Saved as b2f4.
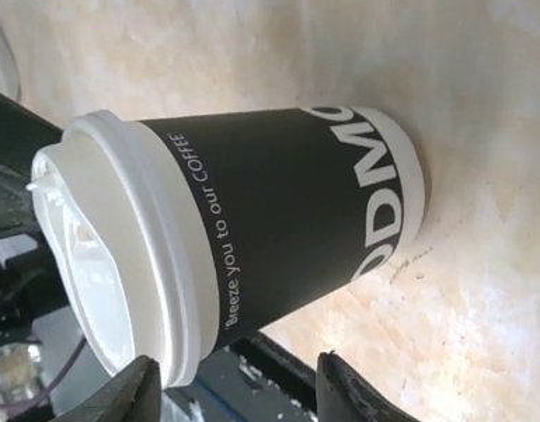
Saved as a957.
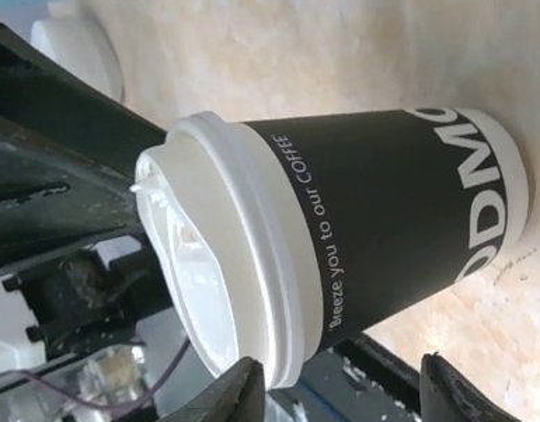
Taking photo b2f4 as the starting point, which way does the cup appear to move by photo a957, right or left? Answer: right
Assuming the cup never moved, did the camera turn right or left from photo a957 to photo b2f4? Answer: right
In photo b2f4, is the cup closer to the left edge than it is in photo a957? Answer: yes
